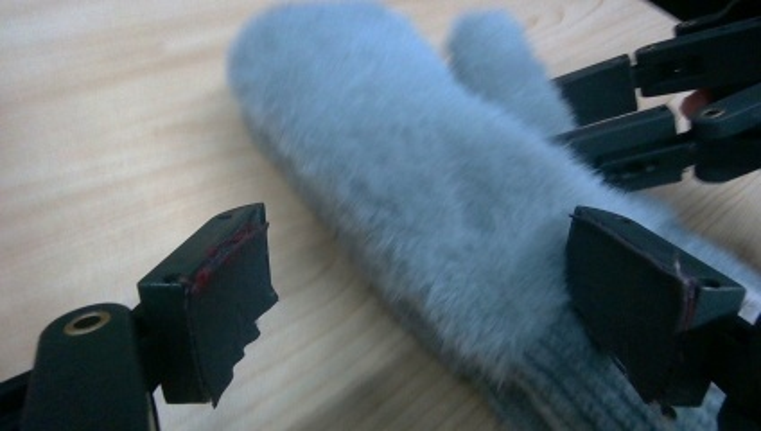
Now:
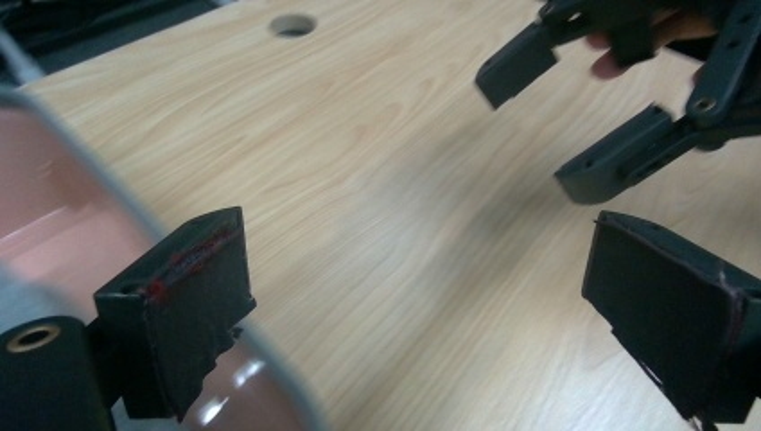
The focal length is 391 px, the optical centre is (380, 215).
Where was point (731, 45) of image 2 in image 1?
moved
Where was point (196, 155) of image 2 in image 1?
[75, 54]
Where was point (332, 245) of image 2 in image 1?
hidden
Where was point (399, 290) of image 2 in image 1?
[306, 349]
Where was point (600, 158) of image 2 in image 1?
moved
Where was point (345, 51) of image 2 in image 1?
out of view
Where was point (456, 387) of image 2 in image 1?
out of view
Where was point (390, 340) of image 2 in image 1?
out of view
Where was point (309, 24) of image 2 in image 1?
out of view
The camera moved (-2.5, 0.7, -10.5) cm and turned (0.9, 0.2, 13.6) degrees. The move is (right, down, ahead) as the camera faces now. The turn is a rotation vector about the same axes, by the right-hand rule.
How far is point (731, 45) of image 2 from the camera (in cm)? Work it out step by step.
Same point in image 1: it moved, so can't triangulate
Depth by eye ≈ 13.1 cm
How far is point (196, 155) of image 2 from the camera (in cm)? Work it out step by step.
Same point in image 1: (75, 54)
Lens distortion: small
Without the rotation = (75, 54) rotated by (-0.9, -0.2, -13.6) degrees = (46, 137)
Shift in x = 46 - 196 = -150 px
Pixels from centre = 46 - 380 = -334 px
Depth = (focal length × move right - pixels from centre × move ahead) / shift = (391 × (-2.5) - (-334) × (-10.5)) / (-150) = (-977.5 - 3507) / (-150) = -4484.5 / (-150) = 29.9 cm
